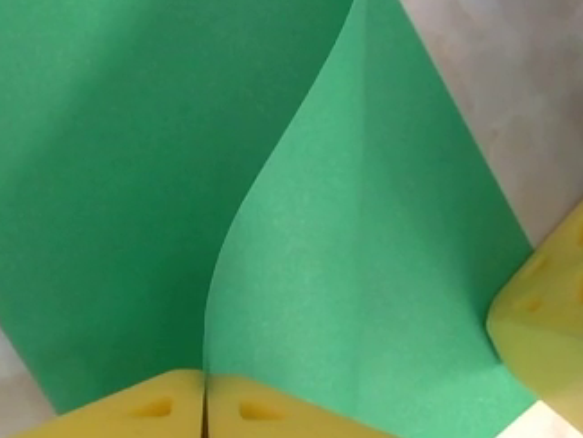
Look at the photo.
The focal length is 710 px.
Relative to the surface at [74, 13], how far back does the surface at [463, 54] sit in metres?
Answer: 0.031 metres
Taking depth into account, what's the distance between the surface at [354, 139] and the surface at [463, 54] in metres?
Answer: 0.031 metres
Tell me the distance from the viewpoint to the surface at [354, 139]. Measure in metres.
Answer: 0.135 metres
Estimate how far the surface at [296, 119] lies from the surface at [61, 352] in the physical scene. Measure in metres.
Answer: 0.058 metres
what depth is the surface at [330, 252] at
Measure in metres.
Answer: 0.133 metres
